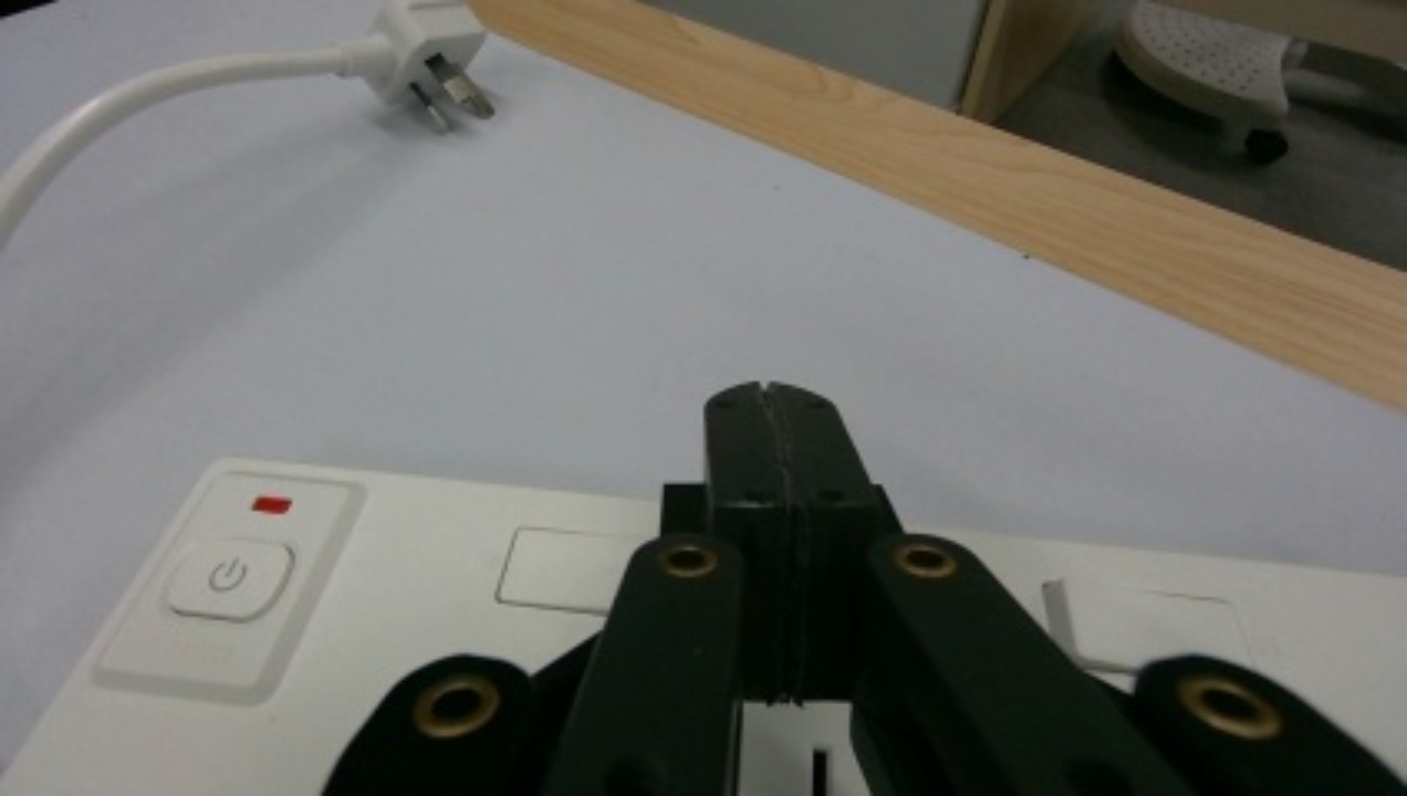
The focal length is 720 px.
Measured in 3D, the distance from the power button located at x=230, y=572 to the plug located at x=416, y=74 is 0.18 meters.
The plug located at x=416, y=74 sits 0.24 meters from the camera.
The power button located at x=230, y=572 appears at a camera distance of 0.12 meters.
